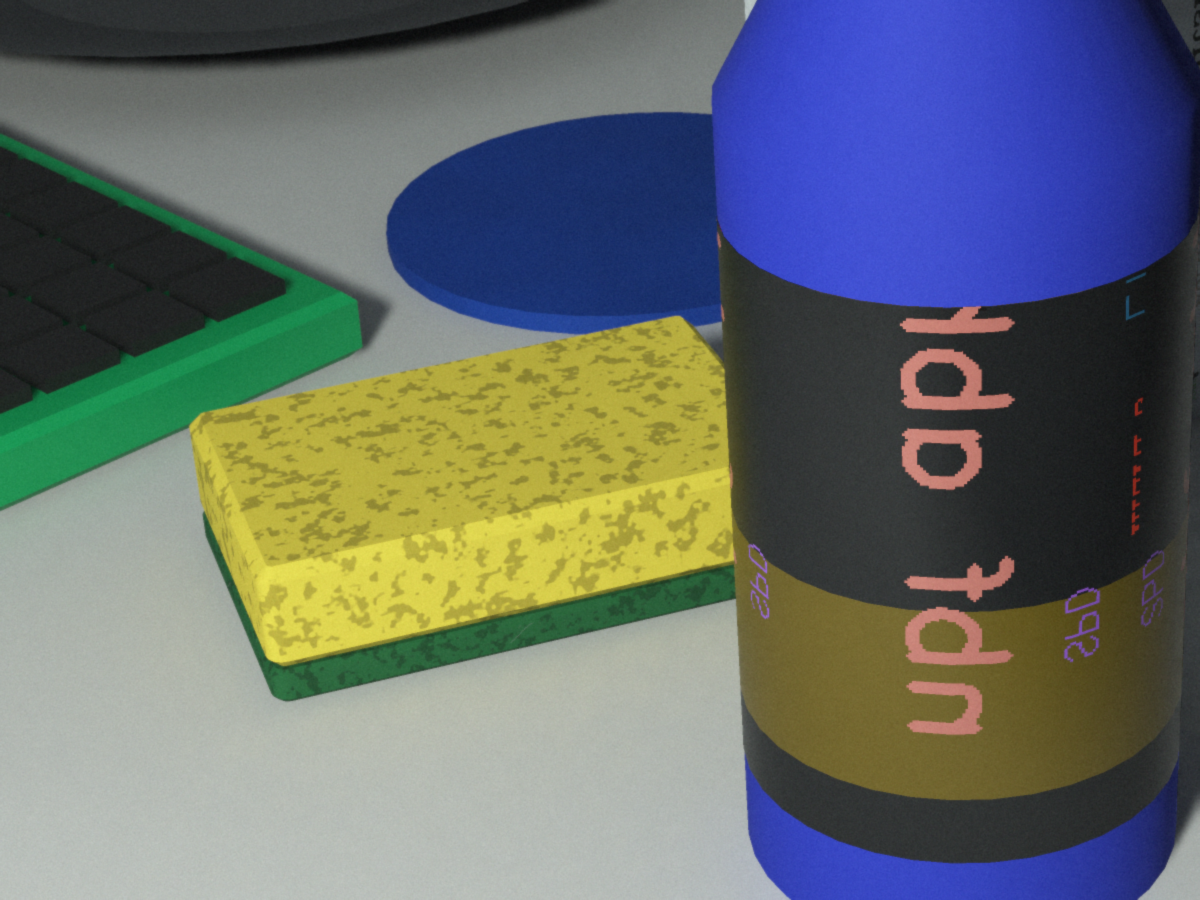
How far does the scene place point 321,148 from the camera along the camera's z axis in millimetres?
655

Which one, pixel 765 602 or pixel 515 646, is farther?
pixel 515 646

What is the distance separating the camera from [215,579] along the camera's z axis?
493mm

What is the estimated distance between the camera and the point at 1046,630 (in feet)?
1.214

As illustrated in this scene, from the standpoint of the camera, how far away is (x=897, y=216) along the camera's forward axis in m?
0.343

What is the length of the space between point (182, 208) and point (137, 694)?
7.54 inches

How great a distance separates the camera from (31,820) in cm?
43.5

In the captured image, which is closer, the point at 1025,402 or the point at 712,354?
the point at 1025,402

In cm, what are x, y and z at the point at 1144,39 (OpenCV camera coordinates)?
(6.5, -4.9, 34.9)

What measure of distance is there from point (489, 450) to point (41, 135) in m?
0.238

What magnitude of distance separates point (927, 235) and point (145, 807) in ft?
0.531

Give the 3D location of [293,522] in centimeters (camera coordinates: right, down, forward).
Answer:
(-4.8, 1.1, 45.9)

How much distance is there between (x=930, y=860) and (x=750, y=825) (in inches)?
1.46

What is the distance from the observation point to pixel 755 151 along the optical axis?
1.157 ft

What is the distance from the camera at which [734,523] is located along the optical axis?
0.393m

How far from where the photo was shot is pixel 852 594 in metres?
0.372

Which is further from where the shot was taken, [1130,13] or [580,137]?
[580,137]
